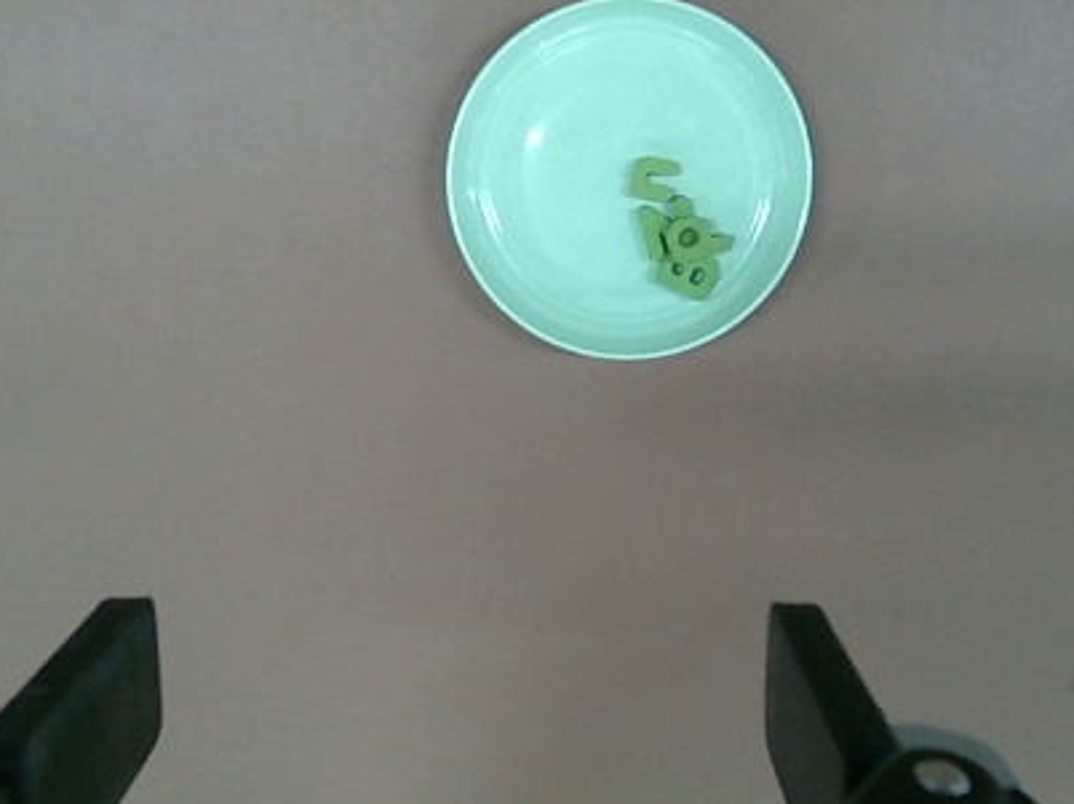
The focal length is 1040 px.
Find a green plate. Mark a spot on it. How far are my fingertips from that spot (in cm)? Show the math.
Where the fingertips would meet: at (461, 661), depth ≈ 16.4 cm
Green plate: at (610, 84), depth ≈ 58.1 cm
Ahead = object depth - fingertip depth = 58.1 - 16.4 = 41.7 cm
Right of the fingertips ≈ 5.7 cm
Down from the fingertips ≈ -16.7 cm
Total distance = sqrt(ahead^2 + right^2 + down^2) = sqrt(41.7^2 + 5.7^2 + (-16.7)^2) = 45.3 cm
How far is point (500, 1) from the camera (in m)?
0.582
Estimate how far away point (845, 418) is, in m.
0.608
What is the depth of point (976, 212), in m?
0.591
